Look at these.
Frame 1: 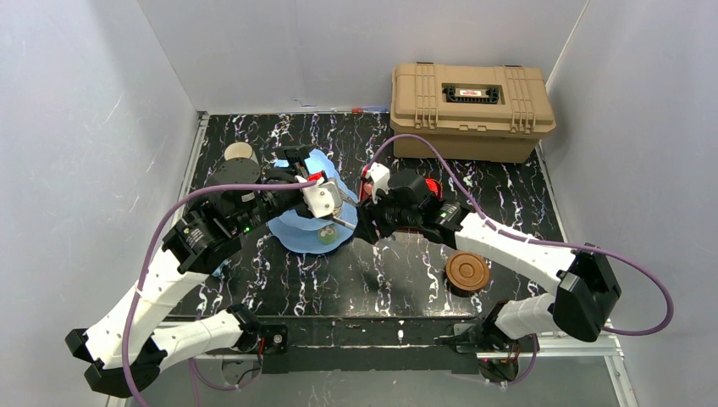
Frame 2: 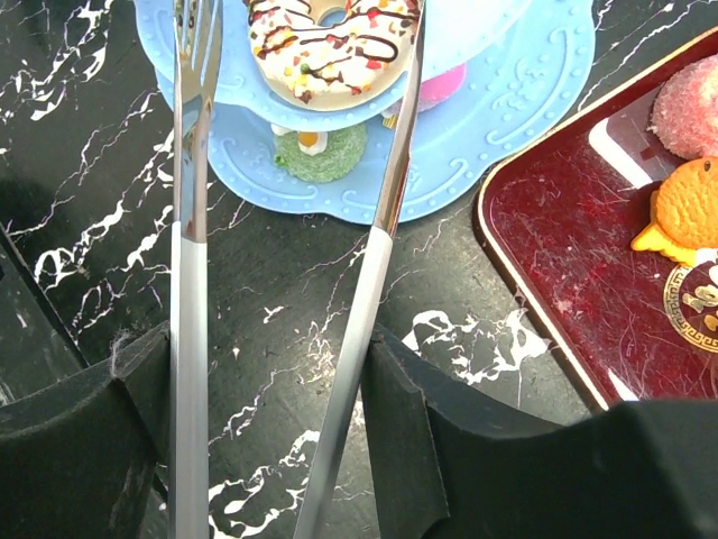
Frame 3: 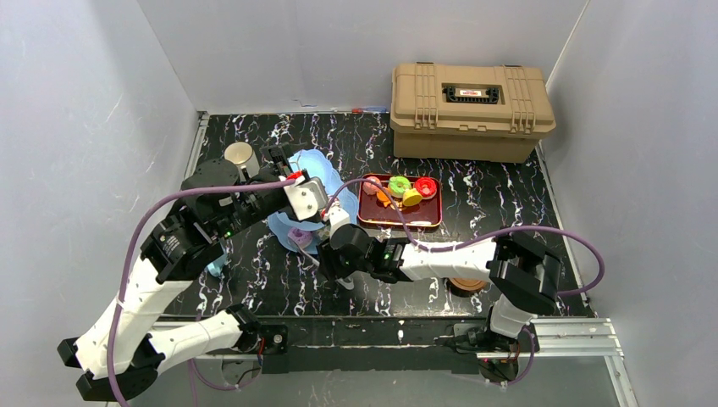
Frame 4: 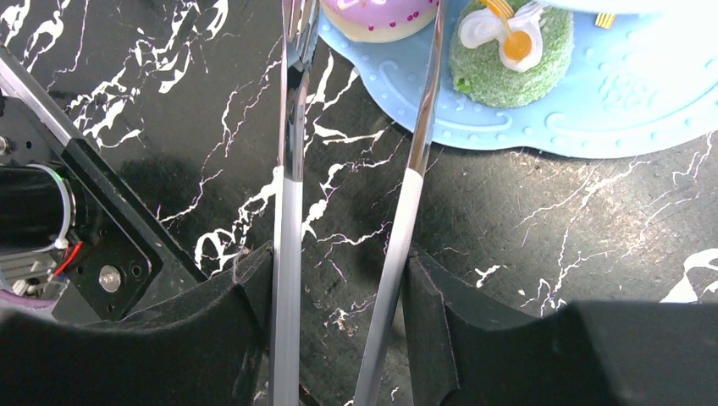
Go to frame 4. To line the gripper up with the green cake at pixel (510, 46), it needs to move seventy millimetres to the right.
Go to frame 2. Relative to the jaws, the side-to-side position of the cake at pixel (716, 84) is two hundred seven millimetres to the right.
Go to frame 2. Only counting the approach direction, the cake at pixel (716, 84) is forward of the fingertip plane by one hundred twenty-nine millimetres.
